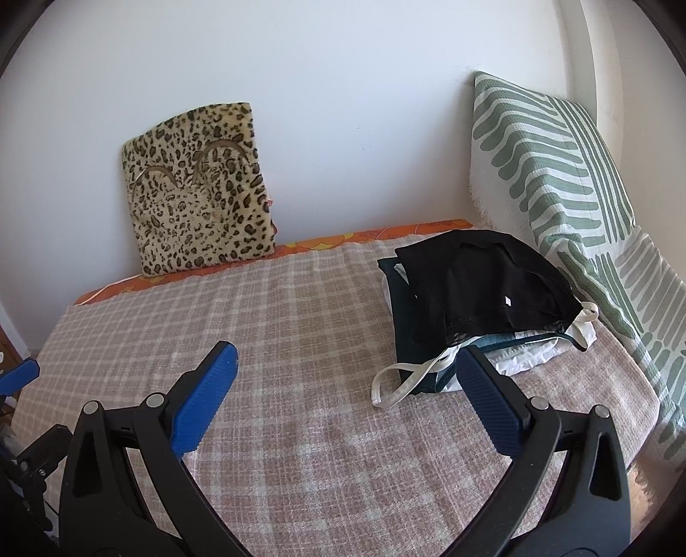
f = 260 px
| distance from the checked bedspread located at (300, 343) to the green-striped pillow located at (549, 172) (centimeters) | 70 |
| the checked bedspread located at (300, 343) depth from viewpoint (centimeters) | 35 |
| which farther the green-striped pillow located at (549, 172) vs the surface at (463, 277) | green-striped pillow located at (549, 172) |
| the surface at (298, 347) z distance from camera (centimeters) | 35 |
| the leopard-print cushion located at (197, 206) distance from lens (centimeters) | 54 |
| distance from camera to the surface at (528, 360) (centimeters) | 25 |
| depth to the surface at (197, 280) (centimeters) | 52 |
